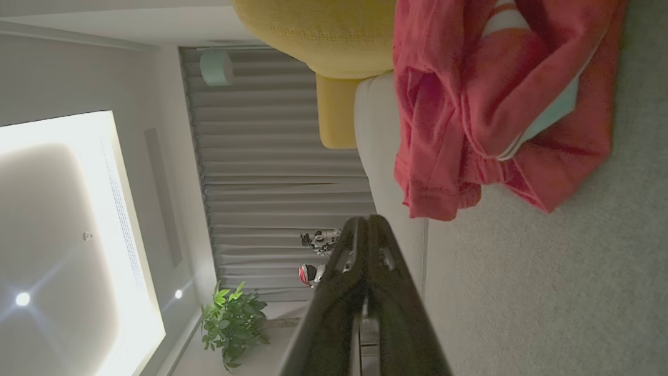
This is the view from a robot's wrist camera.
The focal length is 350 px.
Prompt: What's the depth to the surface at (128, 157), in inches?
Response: 132.4 in

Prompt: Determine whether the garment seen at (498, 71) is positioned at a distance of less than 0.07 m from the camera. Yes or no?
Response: No

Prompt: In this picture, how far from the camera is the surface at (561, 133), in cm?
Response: 15.4 cm

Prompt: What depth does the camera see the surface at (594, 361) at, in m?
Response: 0.152 m

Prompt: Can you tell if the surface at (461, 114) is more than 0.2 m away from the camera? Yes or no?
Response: No

